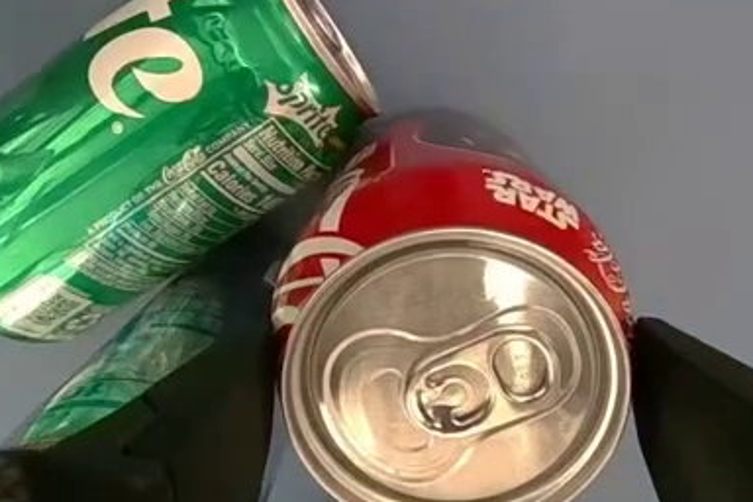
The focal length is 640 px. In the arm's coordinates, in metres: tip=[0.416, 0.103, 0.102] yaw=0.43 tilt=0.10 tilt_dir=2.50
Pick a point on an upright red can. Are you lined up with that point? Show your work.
Upright red can: pixel (455, 365)
Going straight down, the gripper lands at: (451, 349)
Gap right in the picture: about 0.000 m
Gap up in the picture: about 0.004 m
Picture right, in the arm's axes = (cos(yaw), sin(yaw)) = (cos(0.43), sin(0.43)) = (0.909, 0.417)
Picture up, in the arm's axes = (-sin(yaw), cos(yaw)) = (-0.417, 0.909)
Move = gap right * picture right + gap up * picture up = 0.000 * (0.909, 0.417) + 0.004 * (-0.417, 0.909) = (-0.002, 0.004) m
Goal = tip + move = (0.416, 0.103) + (-0.002, 0.004) = (0.414, 0.107) m
Length of the move = sqrt((-0.002)^2 + 0.004^2) = 0.004 m
Lined up (within 0.02 m)? 0.004 < 0.02, so yes
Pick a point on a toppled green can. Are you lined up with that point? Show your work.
Toppled green can: pixel (122, 142)
Going straight down, the gripper lands at: (451, 349)
Gap right in the picture: about -0.066 m
Gap up in the picture: about 0.031 m
Picture right, in the arm's axes = (cos(yaw), sin(yaw)) = (cos(0.43), sin(0.43)) = (0.909, 0.417)
Picture up, in the arm's axes = (-sin(yaw), cos(yaw)) = (-0.417, 0.909)
Move = gap right * picture right + gap up * picture up = -0.066 * (0.909, 0.417) + 0.031 * (-0.417, 0.909) = (-0.073, 0.001) m
Goal = tip + move = (0.416, 0.103) + (-0.073, 0.001) = (0.343, 0.104) m
Length of the move = sqrt((-0.073)^2 + 0.001^2) = 0.073 m
Lined up (within 0.02 m)? 0.073 >= 0.02, so no
